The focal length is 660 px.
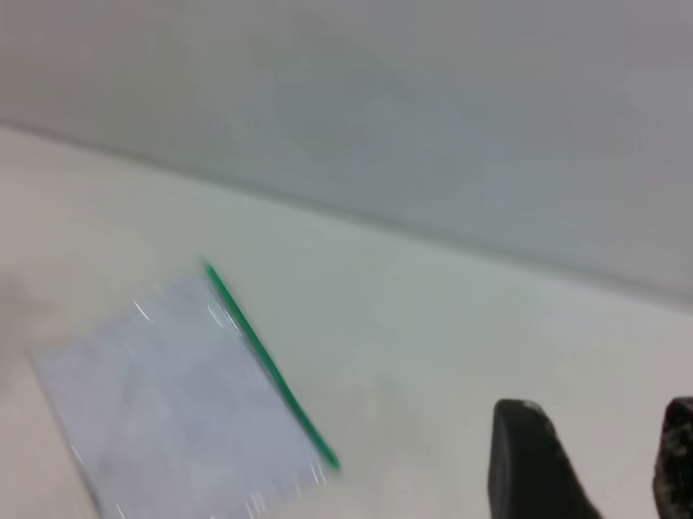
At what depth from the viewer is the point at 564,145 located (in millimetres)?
667

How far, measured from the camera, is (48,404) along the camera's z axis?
69.7 centimetres

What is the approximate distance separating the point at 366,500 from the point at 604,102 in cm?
44.2

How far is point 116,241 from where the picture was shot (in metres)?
0.843

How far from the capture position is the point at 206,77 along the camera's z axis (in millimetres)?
775

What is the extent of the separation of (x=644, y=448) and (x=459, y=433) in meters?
0.189

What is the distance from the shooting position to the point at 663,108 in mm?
596

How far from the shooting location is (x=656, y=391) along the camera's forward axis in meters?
0.719

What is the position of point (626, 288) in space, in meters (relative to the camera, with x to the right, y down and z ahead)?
(0.346, 0.028, 0.803)

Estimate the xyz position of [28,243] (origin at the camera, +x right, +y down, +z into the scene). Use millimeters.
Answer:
(-393, -27, 839)

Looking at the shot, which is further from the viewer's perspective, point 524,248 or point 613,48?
point 524,248

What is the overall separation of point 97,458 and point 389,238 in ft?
1.387

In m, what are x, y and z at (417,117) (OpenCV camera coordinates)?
(0.083, -0.159, 0.707)

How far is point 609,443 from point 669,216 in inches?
9.66

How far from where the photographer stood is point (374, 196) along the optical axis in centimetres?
83.5

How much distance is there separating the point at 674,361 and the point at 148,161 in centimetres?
71.9

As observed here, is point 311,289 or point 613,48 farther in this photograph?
point 311,289

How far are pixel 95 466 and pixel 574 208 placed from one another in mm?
572

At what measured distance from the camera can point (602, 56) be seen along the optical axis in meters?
0.577

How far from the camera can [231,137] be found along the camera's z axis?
2.765 feet
